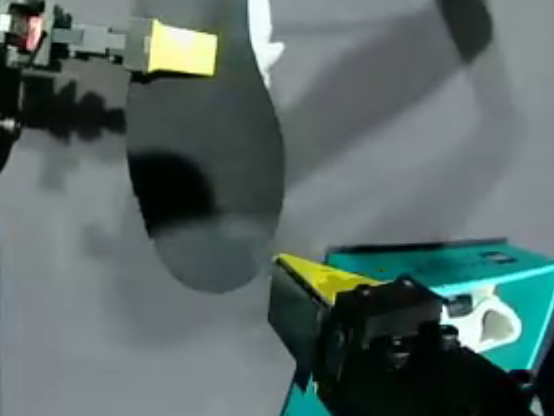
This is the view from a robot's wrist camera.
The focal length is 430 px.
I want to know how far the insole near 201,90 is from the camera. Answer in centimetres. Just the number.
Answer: 22.4
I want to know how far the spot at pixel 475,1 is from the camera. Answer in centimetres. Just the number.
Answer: 56.5
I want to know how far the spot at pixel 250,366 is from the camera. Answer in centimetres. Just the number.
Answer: 54.5
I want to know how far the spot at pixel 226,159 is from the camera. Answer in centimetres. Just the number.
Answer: 23.5
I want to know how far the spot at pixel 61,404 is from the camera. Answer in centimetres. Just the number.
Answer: 47.3
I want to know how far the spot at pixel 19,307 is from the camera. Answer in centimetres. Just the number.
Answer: 43.0
